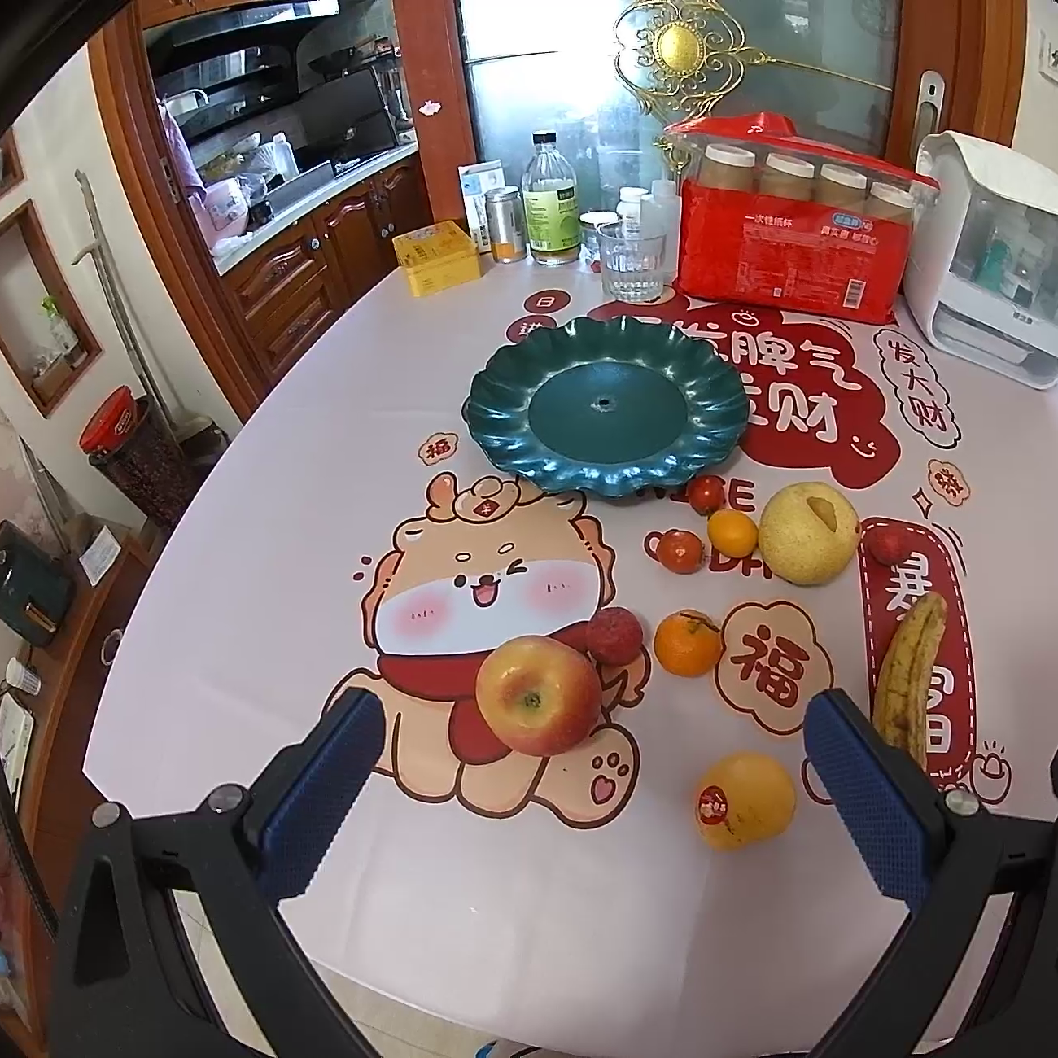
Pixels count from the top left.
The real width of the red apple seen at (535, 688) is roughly 63 millimetres.
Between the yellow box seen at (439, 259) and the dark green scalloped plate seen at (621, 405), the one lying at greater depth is the yellow box.
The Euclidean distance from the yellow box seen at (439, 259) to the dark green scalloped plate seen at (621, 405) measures 373 millimetres.
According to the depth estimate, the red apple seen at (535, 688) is 246 millimetres from the camera.
